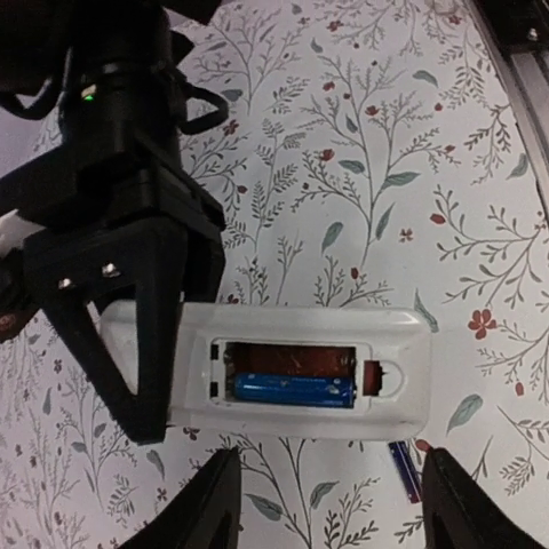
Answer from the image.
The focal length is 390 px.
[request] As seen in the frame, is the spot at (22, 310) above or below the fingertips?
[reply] Above
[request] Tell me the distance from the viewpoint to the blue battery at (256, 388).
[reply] Roughly 130 mm
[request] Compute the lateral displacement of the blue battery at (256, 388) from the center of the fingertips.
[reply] Left: 26 mm
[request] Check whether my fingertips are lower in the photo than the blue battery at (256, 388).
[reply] Yes
